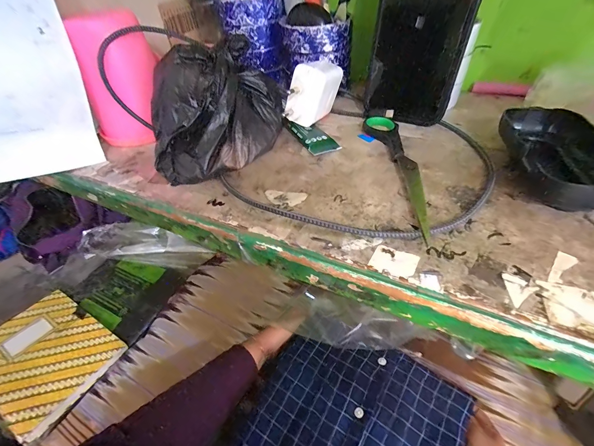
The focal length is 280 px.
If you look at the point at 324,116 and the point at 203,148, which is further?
the point at 324,116

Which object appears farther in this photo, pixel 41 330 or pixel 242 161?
pixel 41 330

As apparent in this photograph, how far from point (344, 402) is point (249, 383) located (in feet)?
0.475

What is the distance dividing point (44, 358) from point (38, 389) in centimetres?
6.9

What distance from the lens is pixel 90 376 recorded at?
581 millimetres

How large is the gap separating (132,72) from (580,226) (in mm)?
360

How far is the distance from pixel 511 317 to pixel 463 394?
0.356m

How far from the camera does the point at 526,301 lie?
133 millimetres

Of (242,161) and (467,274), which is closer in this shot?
(467,274)

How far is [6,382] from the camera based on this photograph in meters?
0.573

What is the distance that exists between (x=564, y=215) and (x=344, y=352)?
0.346 meters

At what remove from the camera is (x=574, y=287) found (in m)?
0.137

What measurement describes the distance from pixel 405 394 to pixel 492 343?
31.7 centimetres

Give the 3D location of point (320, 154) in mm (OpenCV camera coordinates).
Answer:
(20, -58, 238)

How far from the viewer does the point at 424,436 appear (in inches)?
14.34

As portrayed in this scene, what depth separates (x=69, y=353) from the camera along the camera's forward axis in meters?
0.623

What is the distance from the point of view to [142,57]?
0.264 meters

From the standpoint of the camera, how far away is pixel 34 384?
573mm

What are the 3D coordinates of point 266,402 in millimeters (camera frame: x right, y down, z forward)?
(-44, 259, 405)

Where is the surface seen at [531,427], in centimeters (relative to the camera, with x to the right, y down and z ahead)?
(38.7, 33.7, 46.3)

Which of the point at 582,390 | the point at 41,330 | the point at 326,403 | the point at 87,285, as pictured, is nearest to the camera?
the point at 326,403

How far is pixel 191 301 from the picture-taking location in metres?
0.703

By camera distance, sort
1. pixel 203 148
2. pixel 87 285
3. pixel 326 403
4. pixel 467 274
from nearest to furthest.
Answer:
pixel 467 274
pixel 203 148
pixel 326 403
pixel 87 285
